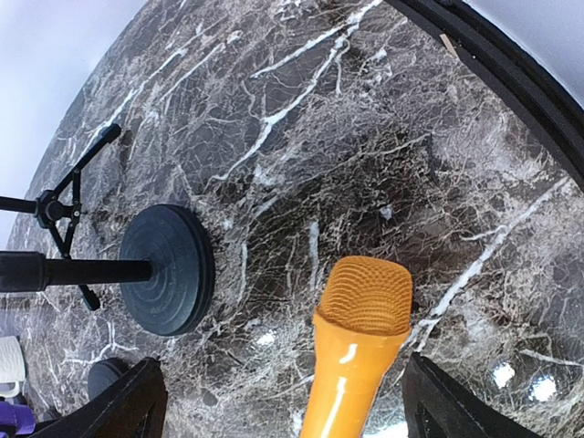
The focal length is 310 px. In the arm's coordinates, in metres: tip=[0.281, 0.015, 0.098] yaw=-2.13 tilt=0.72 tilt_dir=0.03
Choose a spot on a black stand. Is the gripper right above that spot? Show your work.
Black stand: pixel (47, 209)
Where the gripper would land: (353, 325)
Gap right in the image ≈ -0.292 m
Gap up in the image ≈ 0.085 m
Image right, in the arm's axes = (cos(yaw), sin(yaw)) = (cos(-2.13), sin(-2.13)) = (-0.531, -0.848)
Image up, in the arm's axes = (-sin(yaw), cos(yaw)) = (0.848, -0.531)
Move = gap right × image right + gap up × image up = -0.292 × (-0.531, -0.848) + 0.085 × (0.848, -0.531) = (0.227, 0.202) m
Goal = tip + move = (0.281, 0.015) + (0.227, 0.202) = (0.508, 0.217) m
Length of the move = √(0.227² + 0.202²) = 0.304 m
Lined up (within 0.02 m)? 0.304 ≥ 0.02, so no
